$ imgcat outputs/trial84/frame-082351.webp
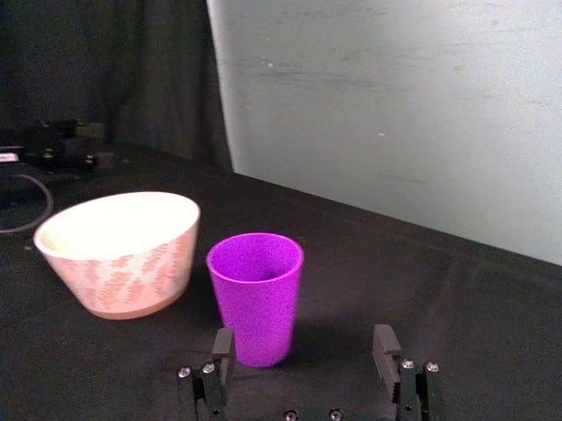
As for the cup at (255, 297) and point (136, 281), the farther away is point (136, 281).
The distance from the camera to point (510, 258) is 37 cm.
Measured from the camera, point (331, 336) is 29 cm away.
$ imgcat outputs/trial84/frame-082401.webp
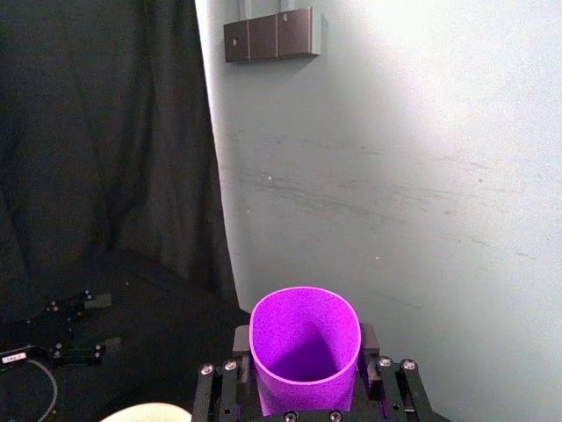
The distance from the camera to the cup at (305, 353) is 18 cm.
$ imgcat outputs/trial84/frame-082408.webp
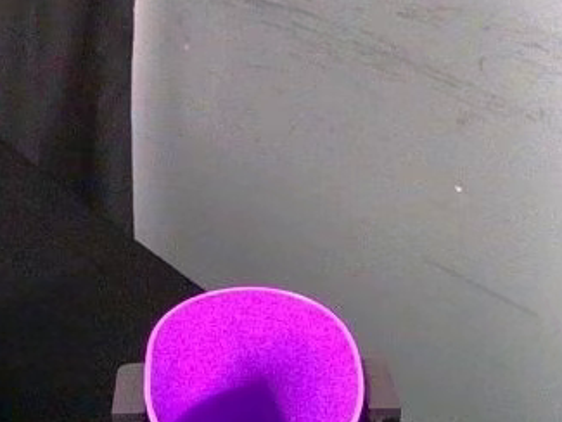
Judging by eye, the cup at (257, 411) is 18 cm from the camera.
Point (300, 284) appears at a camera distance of 89 cm.
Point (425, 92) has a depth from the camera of 70 cm.
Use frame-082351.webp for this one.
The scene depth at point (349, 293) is 34 cm.
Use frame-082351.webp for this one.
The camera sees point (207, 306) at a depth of 31 cm.
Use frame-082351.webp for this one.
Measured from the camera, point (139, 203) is 36 cm away.
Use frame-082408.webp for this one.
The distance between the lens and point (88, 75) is 86 cm.
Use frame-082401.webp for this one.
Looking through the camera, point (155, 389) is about 50 cm away.
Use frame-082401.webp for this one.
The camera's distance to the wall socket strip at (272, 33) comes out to 77 cm.
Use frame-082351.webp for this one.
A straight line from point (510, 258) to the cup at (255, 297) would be 31 cm long.
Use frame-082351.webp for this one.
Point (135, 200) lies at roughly 36 cm from the camera.
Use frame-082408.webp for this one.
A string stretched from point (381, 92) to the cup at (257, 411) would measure 59 cm.
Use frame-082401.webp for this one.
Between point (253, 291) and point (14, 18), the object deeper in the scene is point (253, 291).
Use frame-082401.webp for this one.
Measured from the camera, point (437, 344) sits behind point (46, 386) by 24 cm.
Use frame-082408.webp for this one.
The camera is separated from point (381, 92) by 73 cm.
